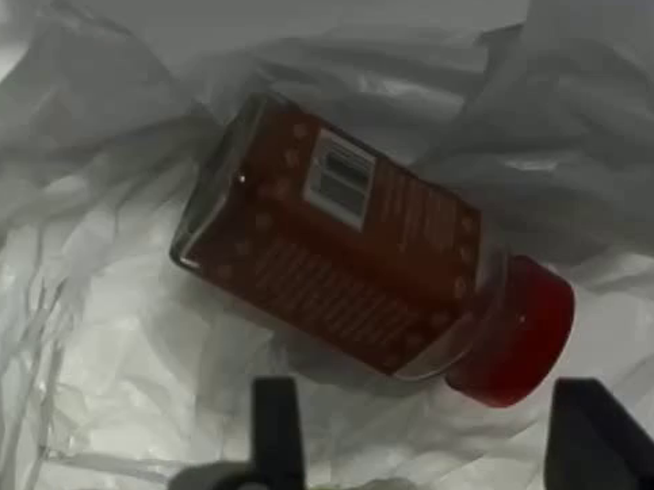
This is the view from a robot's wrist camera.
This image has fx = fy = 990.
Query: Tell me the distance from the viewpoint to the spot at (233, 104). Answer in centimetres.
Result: It's roughly 26.1 cm from the lens.
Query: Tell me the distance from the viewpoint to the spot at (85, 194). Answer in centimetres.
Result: It's roughly 23.6 cm from the lens.
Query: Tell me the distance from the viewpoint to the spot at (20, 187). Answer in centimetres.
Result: It's roughly 22.6 cm from the lens.
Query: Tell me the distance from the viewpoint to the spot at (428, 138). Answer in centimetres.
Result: It's roughly 27.5 cm from the lens.
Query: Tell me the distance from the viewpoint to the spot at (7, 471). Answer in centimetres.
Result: It's roughly 26.1 cm from the lens.
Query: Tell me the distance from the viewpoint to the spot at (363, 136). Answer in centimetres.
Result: It's roughly 27.2 cm from the lens.
